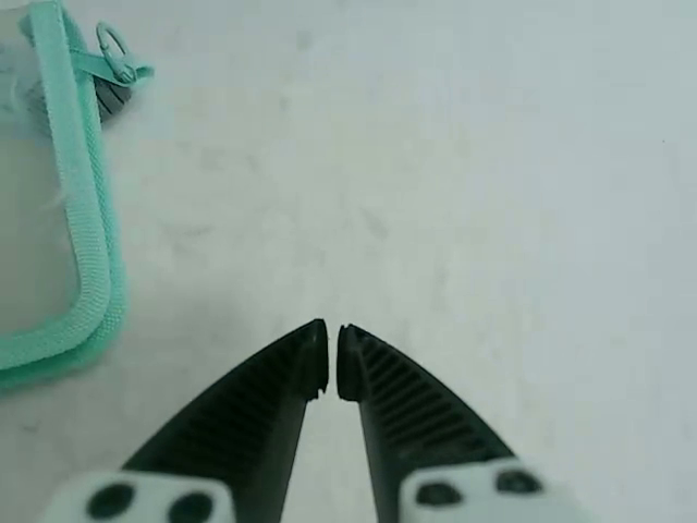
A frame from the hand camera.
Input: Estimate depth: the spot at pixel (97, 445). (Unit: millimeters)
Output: 182
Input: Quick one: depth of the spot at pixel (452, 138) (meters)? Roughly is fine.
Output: 0.24
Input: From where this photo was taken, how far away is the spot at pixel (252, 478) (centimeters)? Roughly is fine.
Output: 8
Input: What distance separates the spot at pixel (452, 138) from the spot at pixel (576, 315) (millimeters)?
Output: 100
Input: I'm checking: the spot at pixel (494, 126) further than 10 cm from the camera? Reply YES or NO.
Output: YES.
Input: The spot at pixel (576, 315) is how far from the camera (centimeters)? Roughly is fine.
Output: 22
